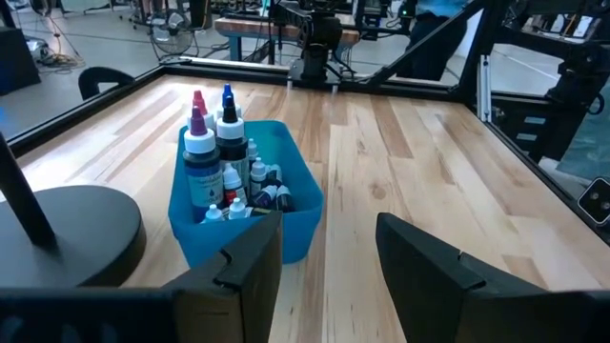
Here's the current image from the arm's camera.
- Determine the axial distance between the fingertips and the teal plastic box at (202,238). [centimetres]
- around 10.8 cm
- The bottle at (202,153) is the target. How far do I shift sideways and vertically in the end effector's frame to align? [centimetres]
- 10.4 cm to the left, 2.1 cm down
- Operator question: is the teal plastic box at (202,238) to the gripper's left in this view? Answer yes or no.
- yes
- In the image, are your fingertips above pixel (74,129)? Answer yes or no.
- no
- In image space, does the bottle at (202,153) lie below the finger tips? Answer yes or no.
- no
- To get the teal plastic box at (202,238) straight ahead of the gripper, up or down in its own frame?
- down
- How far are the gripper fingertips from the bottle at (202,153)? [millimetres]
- around 198 mm
